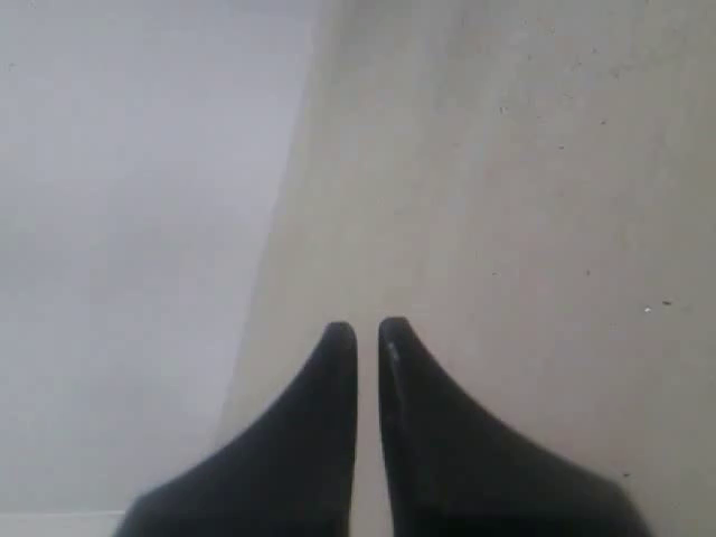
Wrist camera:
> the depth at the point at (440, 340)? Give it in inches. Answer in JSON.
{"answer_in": 13.0}
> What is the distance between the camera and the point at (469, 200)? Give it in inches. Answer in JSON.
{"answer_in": 12.9}
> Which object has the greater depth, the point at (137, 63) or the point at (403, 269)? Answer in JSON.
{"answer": "point at (137, 63)"}
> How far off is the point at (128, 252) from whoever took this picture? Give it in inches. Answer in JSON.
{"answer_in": 24.0}
